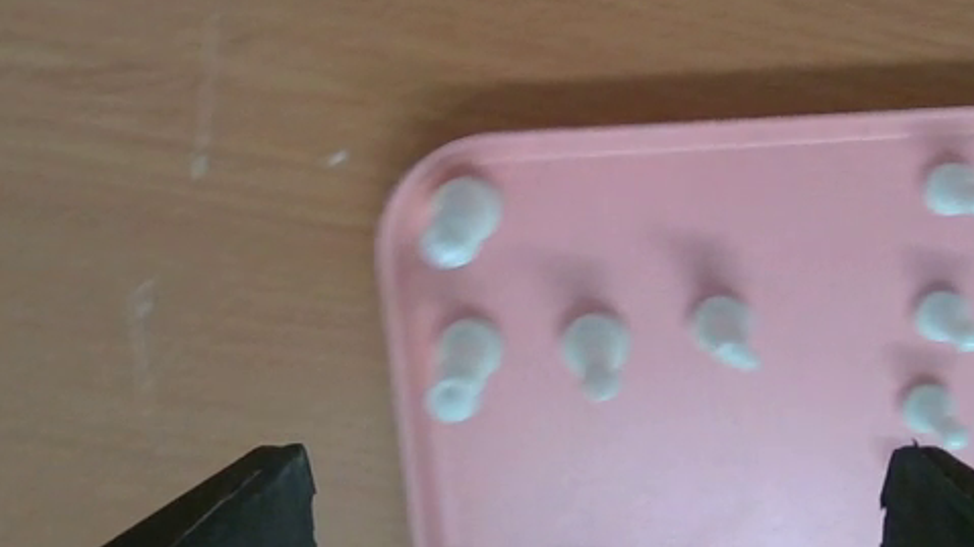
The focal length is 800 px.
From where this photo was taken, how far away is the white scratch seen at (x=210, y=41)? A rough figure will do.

0.22 m

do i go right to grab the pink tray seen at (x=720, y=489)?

yes

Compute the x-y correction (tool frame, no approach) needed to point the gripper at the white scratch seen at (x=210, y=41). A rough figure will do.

0.11 m to the left / 0.02 m up

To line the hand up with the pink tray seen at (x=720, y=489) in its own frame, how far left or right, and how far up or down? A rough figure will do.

0.04 m to the right / 0.12 m down

